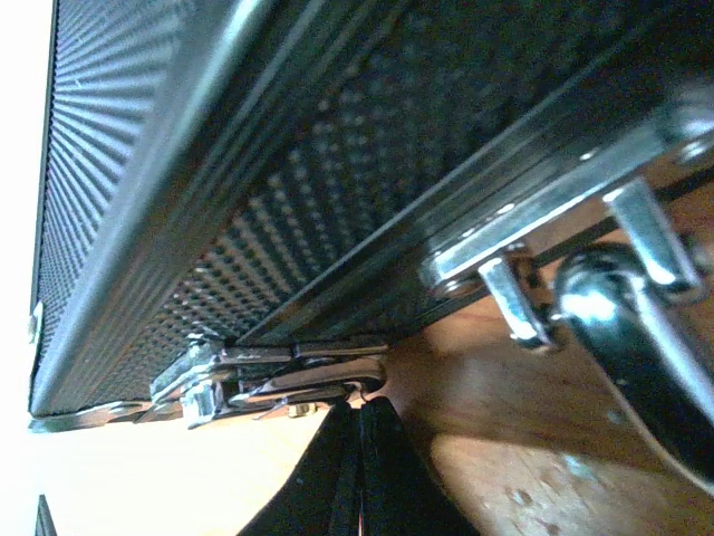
If you measured from the camera, would the silver latch at pixel (280,379) or the silver handle at pixel (625,324) be closer?
silver handle
By how much does the camera's distance to the spot at (465,335) exceed its distance to the spot at (344,465)? Measure in inches. Leave out the unit.
0.8
For this image, determine the depth of the spot at (308,283). Measure in inches. Leave out the unit.
2.6
Is the spot at (250,359) less than 7 in from the camera? Reply YES or NO.
YES
Distance of the spot at (529,487) from the lens? Measure in inches. Leave out the unit.
2.8
How far away does the spot at (234,334) sit from the point where this was shot? Measure in inches. Leave out the unit.
3.0
So how far away from us is the spot at (154,190) in this picture? Measure in inches. Leave out the unit.
1.6
How distant is the silver latch at pixel (280,379) from the silver handle at pixel (625,324)? Measure in inches. Leave out the unit.
2.3
